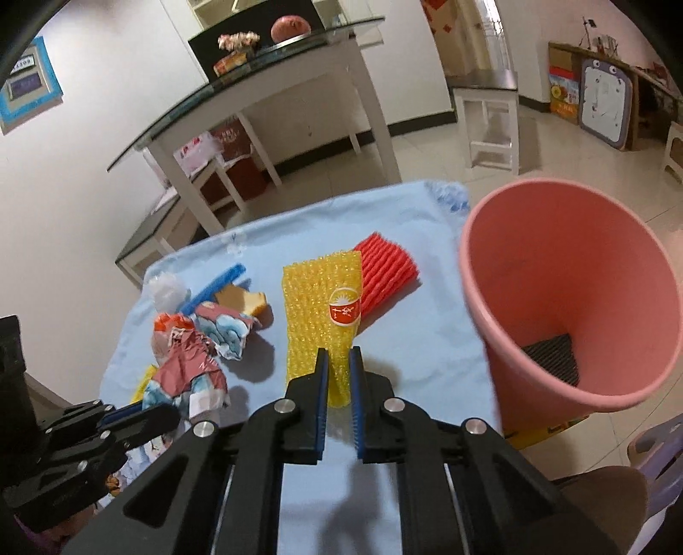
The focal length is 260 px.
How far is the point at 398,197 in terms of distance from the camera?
0.899 feet

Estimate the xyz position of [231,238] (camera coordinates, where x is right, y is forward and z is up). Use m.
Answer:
(-0.157, 0.353, 0.074)

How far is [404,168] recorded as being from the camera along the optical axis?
1.32m

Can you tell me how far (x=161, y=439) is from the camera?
0.375 feet

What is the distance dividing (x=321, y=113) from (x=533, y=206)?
1754mm

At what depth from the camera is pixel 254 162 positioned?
162.5cm

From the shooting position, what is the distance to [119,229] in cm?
91.3

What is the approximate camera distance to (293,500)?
12.7 cm

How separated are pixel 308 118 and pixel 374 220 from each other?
168.8 cm

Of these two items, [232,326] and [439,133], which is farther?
[439,133]

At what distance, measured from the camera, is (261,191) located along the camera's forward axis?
174.3cm

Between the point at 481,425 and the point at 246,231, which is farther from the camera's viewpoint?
the point at 246,231

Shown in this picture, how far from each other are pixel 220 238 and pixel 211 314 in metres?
0.20

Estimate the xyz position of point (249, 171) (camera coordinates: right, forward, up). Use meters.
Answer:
(-0.626, 1.619, 0.821)

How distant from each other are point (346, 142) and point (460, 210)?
5.601 ft

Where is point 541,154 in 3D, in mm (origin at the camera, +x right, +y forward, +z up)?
(1180, 1038, 791)

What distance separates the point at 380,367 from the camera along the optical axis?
0.17 meters

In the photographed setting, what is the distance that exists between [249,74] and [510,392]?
2.505 ft

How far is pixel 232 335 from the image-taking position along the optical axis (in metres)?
0.19

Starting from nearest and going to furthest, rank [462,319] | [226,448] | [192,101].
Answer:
1. [226,448]
2. [462,319]
3. [192,101]

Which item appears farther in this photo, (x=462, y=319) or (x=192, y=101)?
(x=192, y=101)

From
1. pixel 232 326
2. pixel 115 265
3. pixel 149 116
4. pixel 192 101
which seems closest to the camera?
pixel 232 326

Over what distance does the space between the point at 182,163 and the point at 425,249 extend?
1.68 m
